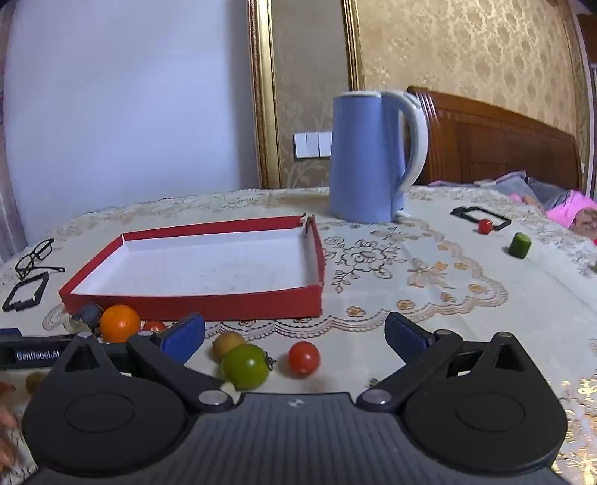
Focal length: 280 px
Of the spot at pixel <237, 110> and the spot at pixel <436, 215>, the more remote from the camera is the spot at pixel <237, 110>.
Of the spot at pixel <347, 122> and the spot at pixel <116, 128>, the more remote from the camera is the spot at pixel <116, 128>.
Of the spot at pixel <134, 350> and the spot at pixel <236, 236>, the more remote from the camera is the spot at pixel <236, 236>.
